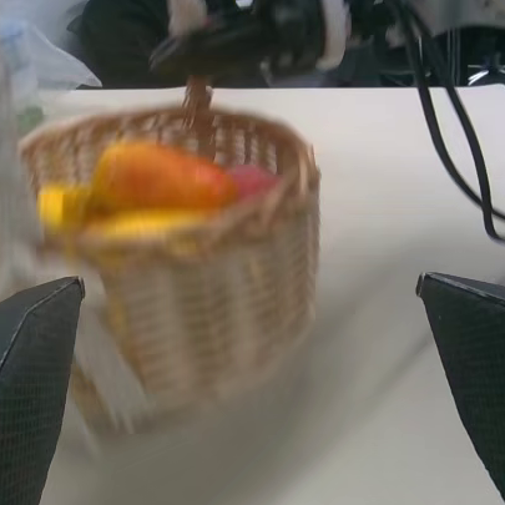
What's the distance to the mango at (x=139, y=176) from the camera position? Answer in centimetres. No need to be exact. Approximately 29 centimetres
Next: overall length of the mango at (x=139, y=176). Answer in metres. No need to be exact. Approximately 0.09 metres
